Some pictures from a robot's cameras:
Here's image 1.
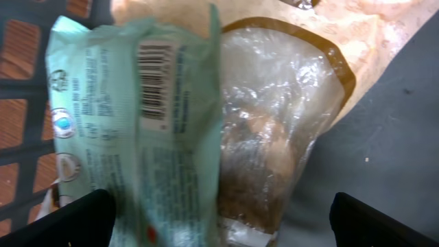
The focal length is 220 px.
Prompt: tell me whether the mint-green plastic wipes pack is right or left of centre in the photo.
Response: left

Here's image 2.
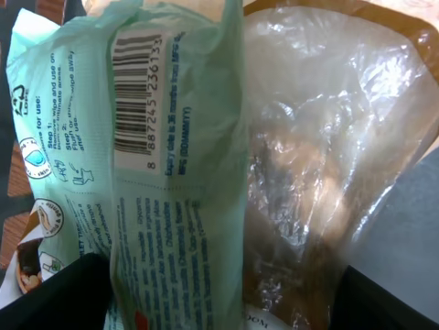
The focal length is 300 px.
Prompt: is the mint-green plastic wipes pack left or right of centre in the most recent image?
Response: left

